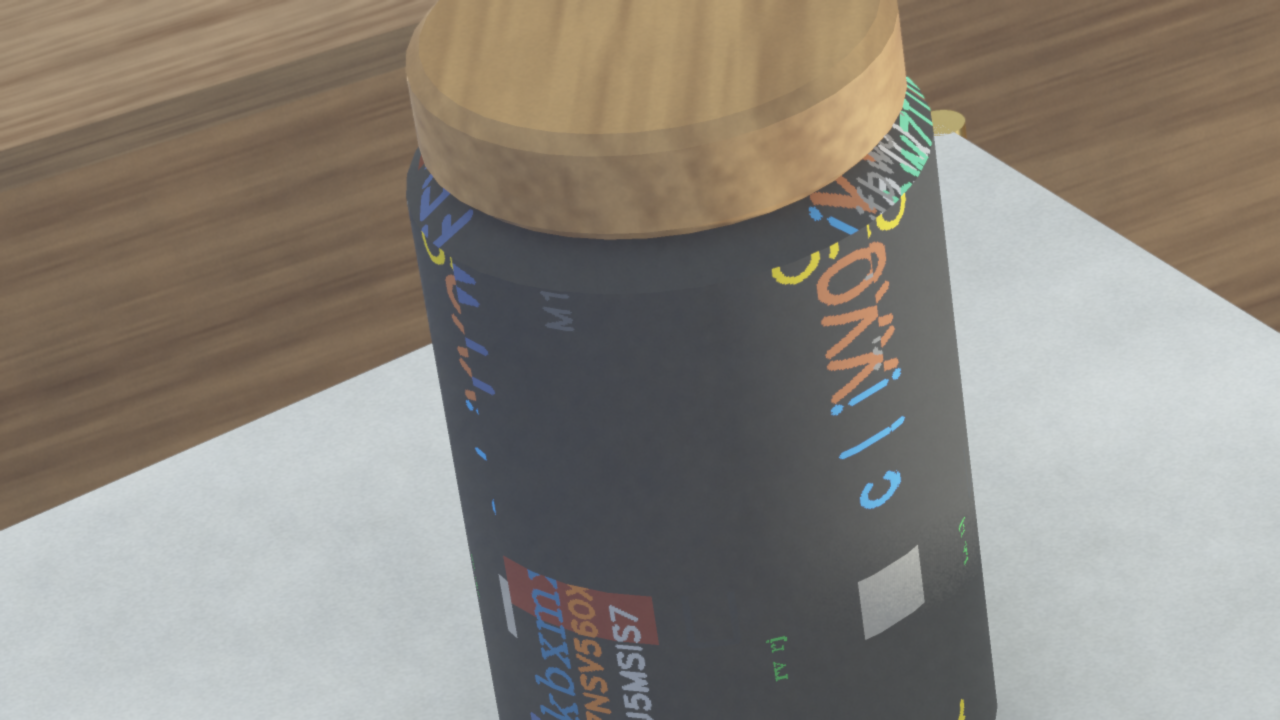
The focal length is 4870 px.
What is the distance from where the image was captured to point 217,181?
3.890ft

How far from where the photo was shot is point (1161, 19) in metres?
1.273

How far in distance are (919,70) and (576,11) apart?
0.637 meters

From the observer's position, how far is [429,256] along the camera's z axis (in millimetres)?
618

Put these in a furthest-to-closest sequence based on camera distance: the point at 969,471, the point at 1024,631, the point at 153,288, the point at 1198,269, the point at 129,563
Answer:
the point at 1198,269 → the point at 153,288 → the point at 129,563 → the point at 1024,631 → the point at 969,471

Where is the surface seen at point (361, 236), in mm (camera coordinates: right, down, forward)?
(-69, -31, 1209)

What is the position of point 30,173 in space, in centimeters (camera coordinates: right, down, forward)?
(-14.6, -4.5, 117.0)

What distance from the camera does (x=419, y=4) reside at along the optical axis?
3.611 metres

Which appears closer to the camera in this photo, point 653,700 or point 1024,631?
point 653,700

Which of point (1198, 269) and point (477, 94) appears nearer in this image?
point (477, 94)

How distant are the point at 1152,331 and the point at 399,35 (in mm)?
475

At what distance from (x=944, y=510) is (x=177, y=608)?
143 mm

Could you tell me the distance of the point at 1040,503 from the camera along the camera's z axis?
0.722m

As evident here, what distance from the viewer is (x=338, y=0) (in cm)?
363.3

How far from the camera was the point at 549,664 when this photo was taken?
25.14 inches

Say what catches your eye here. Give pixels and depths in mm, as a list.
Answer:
- jar [698, 359]: 603 mm

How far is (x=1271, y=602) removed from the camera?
693mm

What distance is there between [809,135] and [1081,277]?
185 millimetres
